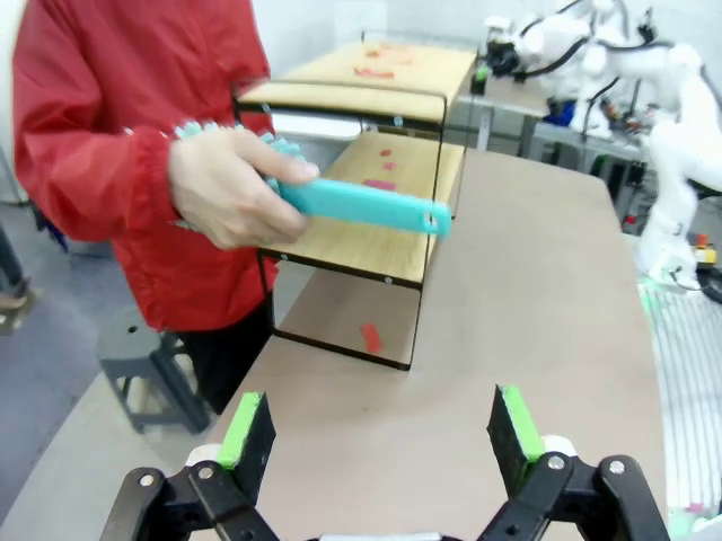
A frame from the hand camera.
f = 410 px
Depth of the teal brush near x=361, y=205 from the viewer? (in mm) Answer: 314
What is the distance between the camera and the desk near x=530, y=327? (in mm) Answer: 605
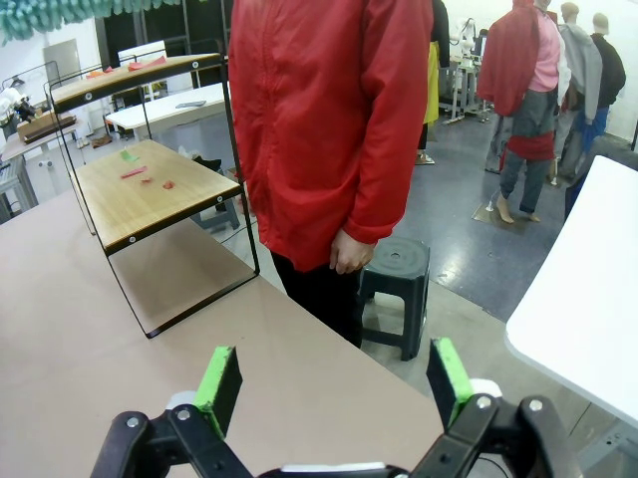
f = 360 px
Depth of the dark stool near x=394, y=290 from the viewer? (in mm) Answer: 1255
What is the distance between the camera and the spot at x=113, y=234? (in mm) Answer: 397
